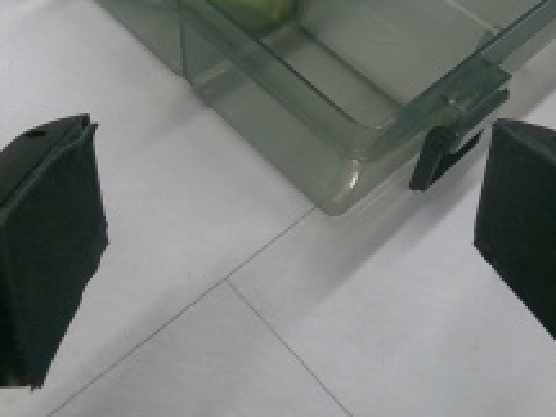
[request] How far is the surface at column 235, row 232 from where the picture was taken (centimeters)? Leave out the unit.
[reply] 15.0
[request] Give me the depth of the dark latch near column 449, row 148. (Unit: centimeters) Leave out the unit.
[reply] 14.1
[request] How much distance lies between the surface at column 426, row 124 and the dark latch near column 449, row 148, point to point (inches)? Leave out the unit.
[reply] 0.4
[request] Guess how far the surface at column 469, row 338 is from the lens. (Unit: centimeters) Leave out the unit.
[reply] 14.3
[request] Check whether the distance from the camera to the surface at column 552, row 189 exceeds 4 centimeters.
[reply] yes
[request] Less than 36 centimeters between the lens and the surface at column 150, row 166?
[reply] yes
